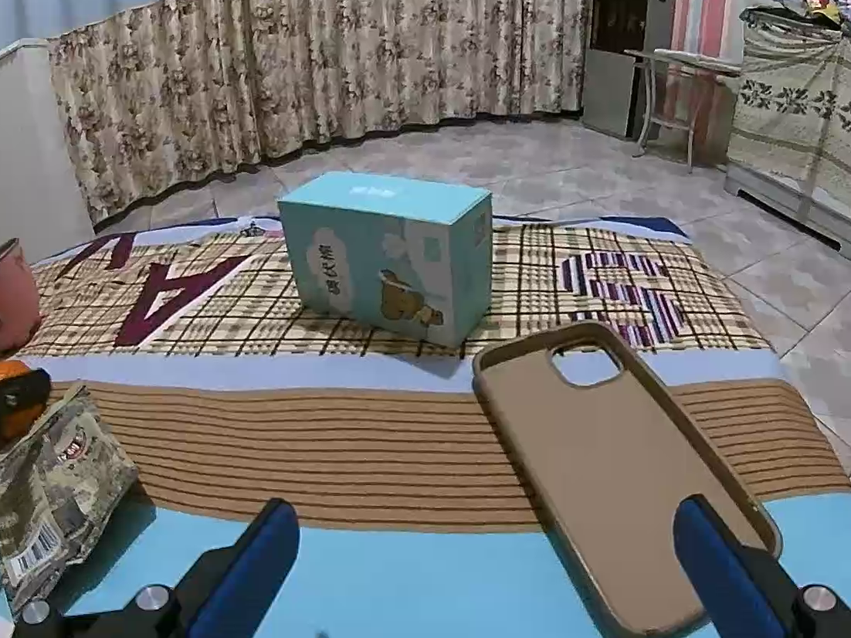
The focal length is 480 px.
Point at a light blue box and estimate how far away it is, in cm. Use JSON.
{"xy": [394, 253], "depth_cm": 22.1}
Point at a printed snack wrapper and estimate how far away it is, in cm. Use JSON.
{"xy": [80, 459], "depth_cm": 16.9}
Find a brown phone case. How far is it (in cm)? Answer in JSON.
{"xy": [608, 456], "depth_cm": 18.6}
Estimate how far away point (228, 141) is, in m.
1.815
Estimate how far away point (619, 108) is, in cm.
235.2
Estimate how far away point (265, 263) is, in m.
0.308
